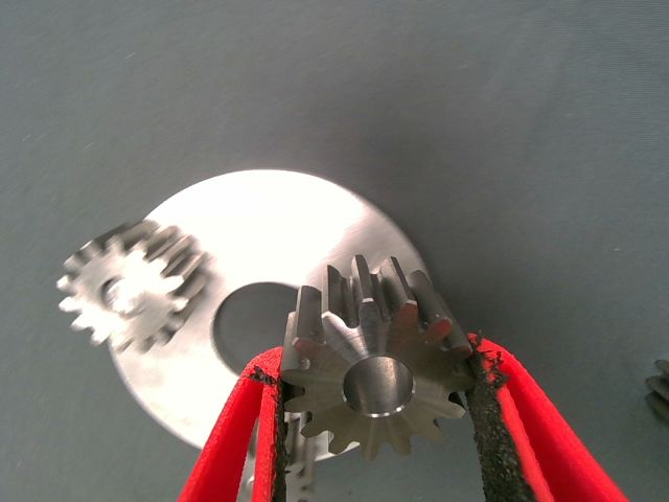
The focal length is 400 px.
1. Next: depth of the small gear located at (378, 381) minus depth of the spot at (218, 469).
~2 cm
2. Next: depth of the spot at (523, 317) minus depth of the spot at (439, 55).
~3 cm
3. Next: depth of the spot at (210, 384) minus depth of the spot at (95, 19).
~4 cm
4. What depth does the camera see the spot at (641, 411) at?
~19 cm
